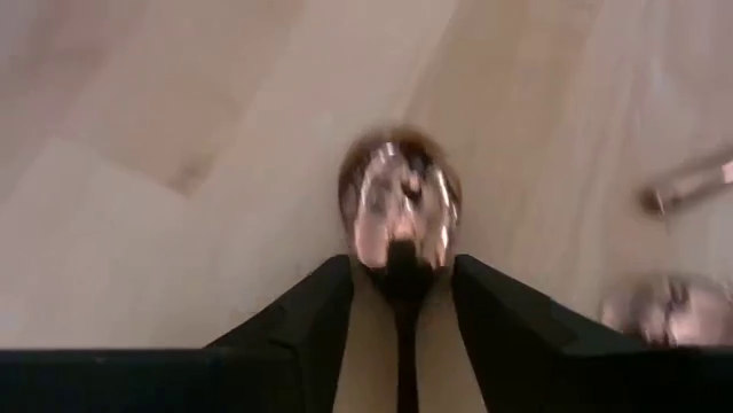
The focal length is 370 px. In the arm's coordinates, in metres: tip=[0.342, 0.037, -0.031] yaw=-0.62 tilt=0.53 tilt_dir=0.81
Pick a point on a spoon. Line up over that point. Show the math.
Spoon: at (397, 200)
Where the gripper would land: (403, 274)
Gap right in the image ≈ -0.004 m
Gap up in the image ≈ 0.018 m
Image right, in the arm's axes = (cos(yaw), sin(yaw)) = (cos(-0.62), sin(-0.62)) = (0.814, -0.581)
Image up, in the arm's axes = (-sin(yaw), cos(yaw)) = (0.581, 0.814)
Move = gap right × image right + gap up × image up = -0.004 × (0.814, -0.581) + 0.018 × (0.581, 0.814) = (0.007, 0.017) m
Target = tip + move = (0.342, 0.037) + (0.007, 0.017) = (0.349, 0.054) m
Distance to move = √(0.007² + 0.017²) = 0.018 m
Lined up to begin with (within 0.02 m)? 0.018 < 0.02, so yes
